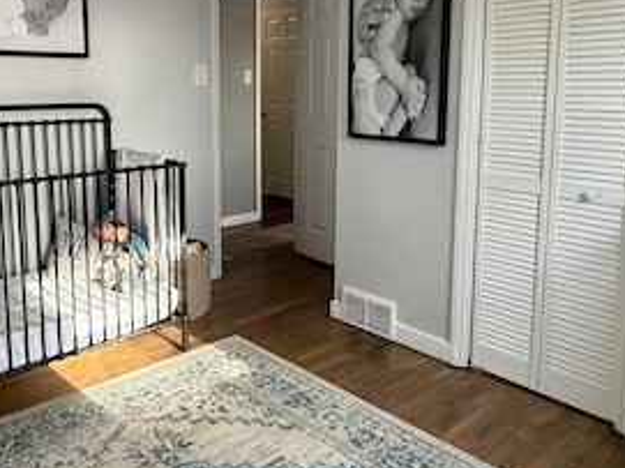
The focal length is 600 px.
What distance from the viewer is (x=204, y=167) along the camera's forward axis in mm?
3592

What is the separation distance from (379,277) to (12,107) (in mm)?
1959

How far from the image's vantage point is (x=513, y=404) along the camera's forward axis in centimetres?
245

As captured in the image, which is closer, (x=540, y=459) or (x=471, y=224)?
(x=540, y=459)

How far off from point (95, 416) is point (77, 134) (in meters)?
1.51

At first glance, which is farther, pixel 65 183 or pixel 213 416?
pixel 65 183

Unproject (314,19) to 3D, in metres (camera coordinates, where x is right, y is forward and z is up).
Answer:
(0.00, 3.72, 1.41)

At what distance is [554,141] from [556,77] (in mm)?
238

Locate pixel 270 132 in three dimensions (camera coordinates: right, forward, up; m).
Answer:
(-0.44, 5.78, 1.04)

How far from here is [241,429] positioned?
2.17m

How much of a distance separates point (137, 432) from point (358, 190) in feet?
4.96

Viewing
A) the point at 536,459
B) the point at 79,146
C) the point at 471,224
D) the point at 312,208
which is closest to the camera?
the point at 536,459

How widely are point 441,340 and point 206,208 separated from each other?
5.34 ft

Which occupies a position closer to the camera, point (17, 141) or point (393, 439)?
point (393, 439)

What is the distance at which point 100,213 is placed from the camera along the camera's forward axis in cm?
310

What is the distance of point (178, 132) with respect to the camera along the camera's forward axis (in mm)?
3441

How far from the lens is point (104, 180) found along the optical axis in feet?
10.2

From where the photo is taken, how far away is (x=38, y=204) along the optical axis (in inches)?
107

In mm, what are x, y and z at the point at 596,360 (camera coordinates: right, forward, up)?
(1017, 2329, -438)

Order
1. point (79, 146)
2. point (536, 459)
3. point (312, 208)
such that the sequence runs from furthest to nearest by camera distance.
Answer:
point (312, 208) → point (79, 146) → point (536, 459)

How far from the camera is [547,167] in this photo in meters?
2.30

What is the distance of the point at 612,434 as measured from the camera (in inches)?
90.0

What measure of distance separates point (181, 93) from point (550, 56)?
6.73ft
